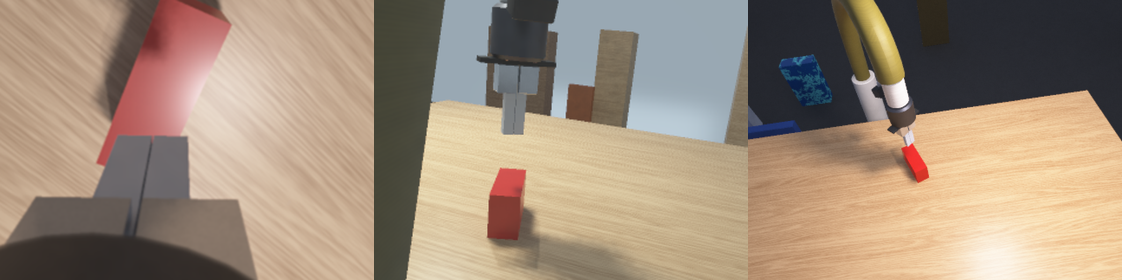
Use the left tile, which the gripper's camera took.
**Question:** From where the camera sits, does the block at (169, 70) lie nearer than pixel (301, 183)?
1. Yes 2. No
**Answer:** 1. Yes

**Question:** From where the camera sits, does pixel (243, 15) lie nearer than pixel (58, 168)?
1. No 2. Yes
**Answer:** 2. Yes

**Question:** the depth at pixel (293, 76)?
1. 25.5 cm 2. 37.2 cm
**Answer:** 1. 25.5 cm

**Question:** If I drew a straight line from pixel (58, 168) to the block at (169, 70), how long would it be?
1. 7.0 cm 2. 13.1 cm
**Answer:** 2. 13.1 cm

**Question:** Camera-to-pixel (78, 120) range?
1. 124.8 cm 2. 57.6 cm 3. 26.6 cm 4. 270.1 cm
**Answer:** 3. 26.6 cm

